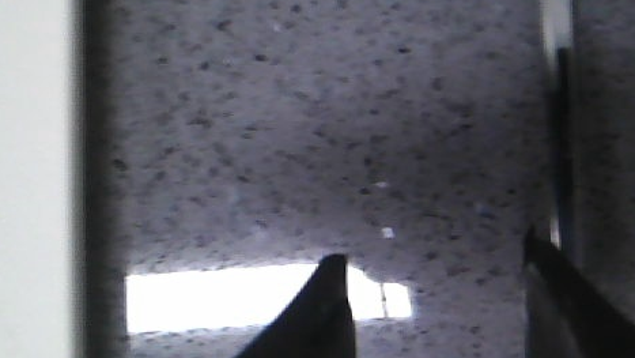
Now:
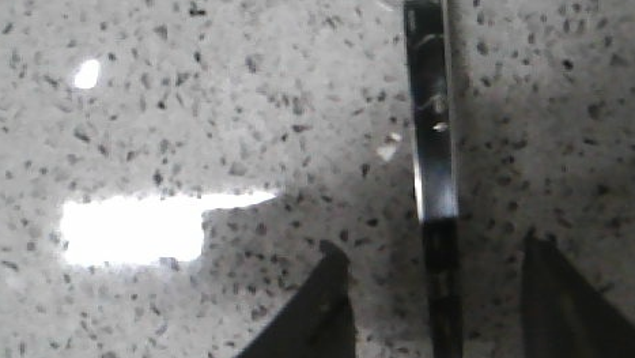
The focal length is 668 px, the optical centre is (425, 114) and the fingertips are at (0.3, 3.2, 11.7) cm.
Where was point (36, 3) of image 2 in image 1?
[297, 45]
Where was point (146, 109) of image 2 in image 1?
[363, 114]
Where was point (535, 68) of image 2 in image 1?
[626, 85]
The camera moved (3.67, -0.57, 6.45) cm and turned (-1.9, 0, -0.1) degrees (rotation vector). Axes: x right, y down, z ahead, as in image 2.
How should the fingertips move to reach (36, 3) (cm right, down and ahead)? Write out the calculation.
In image 1: (297, 45)
Lens distortion: small
Corrected for the turn = (297, 45) rotated by (1.9, 0, 0.1) degrees = (297, 22)
Shift in x = 297 - 36 = 261 px
Pixels from centre = 297 - 425 = -128 px
Depth = (focal length * move right - pixels from centre * move ahead) / shift = (668 * 3.67 - (-128) * 6.45) / 261 = (2451.56 - (-825.6)) / 261 = 3277.16 / 261 = 12.6 cm
Right of the camera = (x - centre x) * depth / focal length = (36 - 425) * 12.6 / 668 = -7.3 cm
Down from the camera = (y - centre y) * depth / focal length = (3 - 114) * 12.6 / 668 = -2.1 cm
Offset = (right, down, depth) - fingertips = (-7.3, -2.1, 12.6) - (0.3, 3.2, 11.7) = (-7.6, -5.3, 0.9) cm
Would closing now pinch that exact spot? no
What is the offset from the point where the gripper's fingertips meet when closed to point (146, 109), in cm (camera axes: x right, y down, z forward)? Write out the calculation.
In image 1: (363, 114)
Lens distortion: small
Corrected for the turn = (363, 114) rotated by (1.9, 0, 0.1) degrees = (363, 92)
Shift in x = 363 - 146 = 217 px
Pixels from centre = 363 - 425 = -62 px
Depth = (focal length * move right - pixels from centre * move ahead) / shift = (668 * 3.67 - (-62) * 6.45) / 217 = (2451.56 - (-399.9)) / 217 = 2851.46 / 217 = 13.1 cm
Right of the camera = (x - centre x) * depth / focal length = (146 - 425) * 13.1 / 668 = -5.5 cm
Down from the camera = (y - centre y) * depth / focal length = (109 - 114) * 13.1 / 668 = -0.1 cm
Offset = (right, down, depth) - fingertips = (-5.5, -0.1, 13.1) - (0.3, 3.2, 11.7) = (-5.8, -3.3, 1.4) cm
Would closing now pinch that exact spot? no
